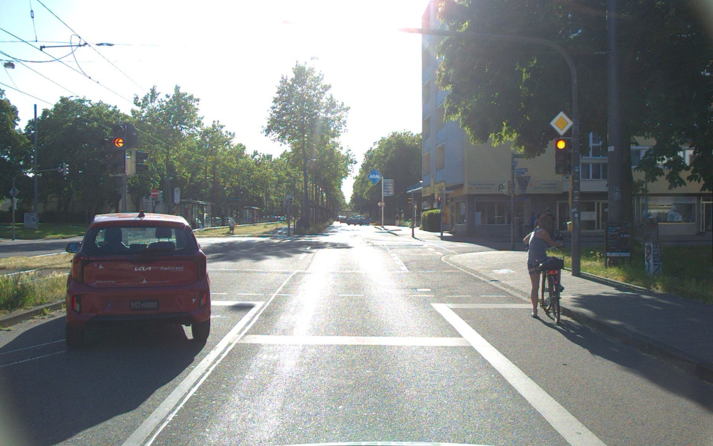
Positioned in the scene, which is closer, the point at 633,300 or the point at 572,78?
the point at 633,300

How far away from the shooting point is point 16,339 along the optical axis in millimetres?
7200

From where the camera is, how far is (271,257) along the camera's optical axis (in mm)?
21907

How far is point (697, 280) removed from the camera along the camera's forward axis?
12167 millimetres

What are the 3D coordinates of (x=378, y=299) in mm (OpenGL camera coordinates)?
(296, -1416, -11096)

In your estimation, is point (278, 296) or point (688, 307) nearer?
point (688, 307)

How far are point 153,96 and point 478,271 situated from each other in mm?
42103

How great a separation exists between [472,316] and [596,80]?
10.1 metres

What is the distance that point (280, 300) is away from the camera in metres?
11.1

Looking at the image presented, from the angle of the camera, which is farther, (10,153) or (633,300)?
(10,153)

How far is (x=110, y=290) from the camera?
659 cm

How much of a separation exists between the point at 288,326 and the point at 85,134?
68.2 meters

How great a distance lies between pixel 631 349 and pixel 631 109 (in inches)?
558

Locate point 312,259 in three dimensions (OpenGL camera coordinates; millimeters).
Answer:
(-1791, -1350, -21310)

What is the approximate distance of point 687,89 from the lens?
1496 cm

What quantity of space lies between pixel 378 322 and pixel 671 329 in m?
3.92

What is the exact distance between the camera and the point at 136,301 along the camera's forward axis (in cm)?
669

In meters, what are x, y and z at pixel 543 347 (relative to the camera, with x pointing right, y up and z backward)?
(2.19, -1.48, -7.26)

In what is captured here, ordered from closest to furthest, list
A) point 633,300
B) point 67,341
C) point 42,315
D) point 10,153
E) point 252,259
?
point 67,341
point 42,315
point 633,300
point 252,259
point 10,153

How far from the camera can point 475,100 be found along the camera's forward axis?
787 inches

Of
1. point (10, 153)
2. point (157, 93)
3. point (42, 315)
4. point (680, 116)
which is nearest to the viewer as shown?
point (42, 315)

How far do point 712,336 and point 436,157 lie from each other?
43068 mm

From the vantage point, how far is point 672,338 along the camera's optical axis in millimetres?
7210
